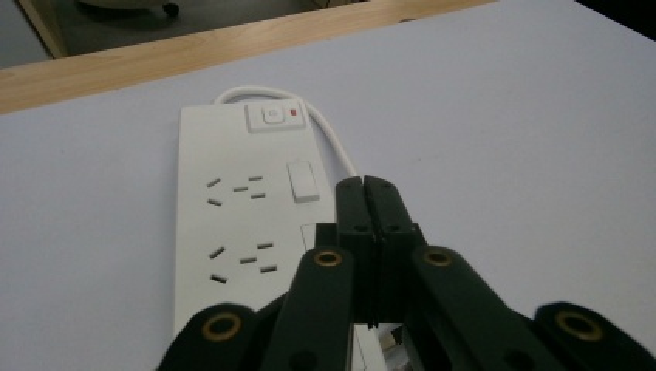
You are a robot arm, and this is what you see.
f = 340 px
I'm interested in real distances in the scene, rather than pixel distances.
Input: Find the distance between the point at <574, 34> and the point at <628, 79>. No need to be exact.
Output: 92 millimeters.
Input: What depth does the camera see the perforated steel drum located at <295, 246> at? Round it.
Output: Not in frame.
Input: I'm trying to tell which is farther from the camera, the point at <412, 347> or the point at <287, 217>.
Output: The point at <287, 217>.
Input: Could you estimate how far the power button located at <271, 116> is from the camera? No need to be exact.
Output: 224 millimeters.
